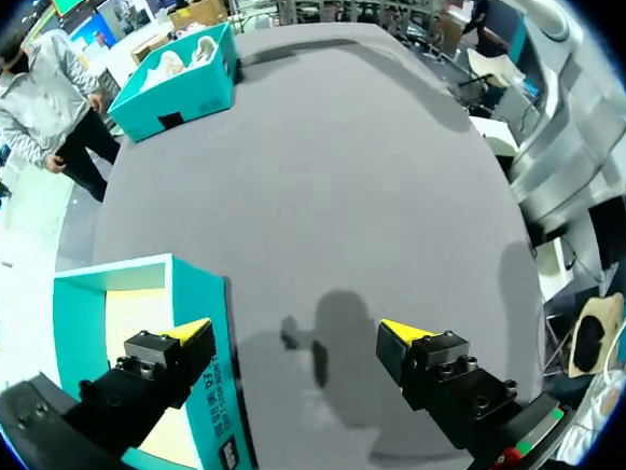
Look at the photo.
Prompt: What's the distance from my viewpoint to the surface at (321, 80)?
a) 28cm
b) 86cm
c) 49cm
Response: c

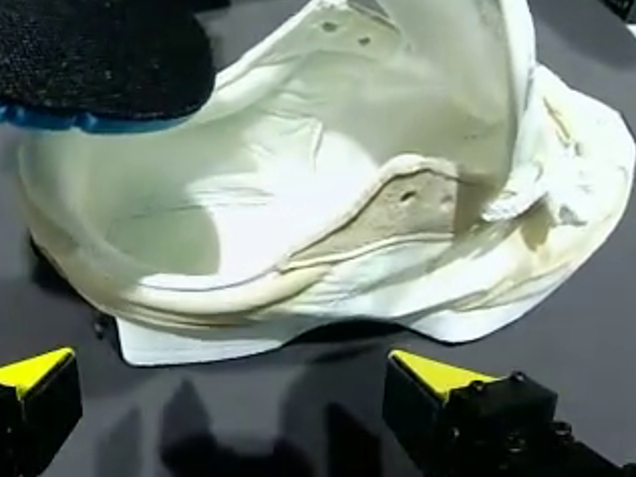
Prompt: What's the distance from my viewpoint to the surface at (184, 296)?
a) 8cm
b) 19cm
c) 12cm
d) 28cm
Response: c

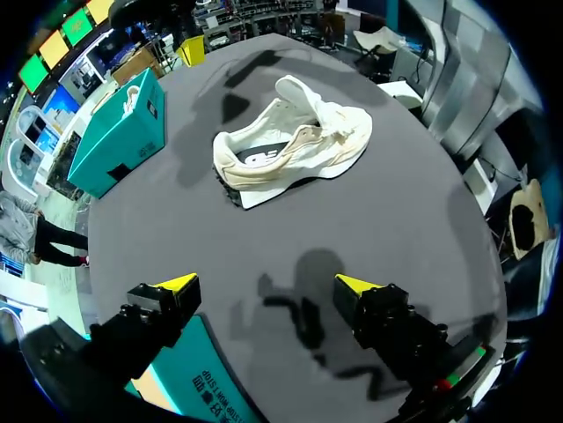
Prompt: What's the distance from my viewpoint to the surface at (299, 343)?
a) 10cm
b) 5cm
c) 22cm
Response: c

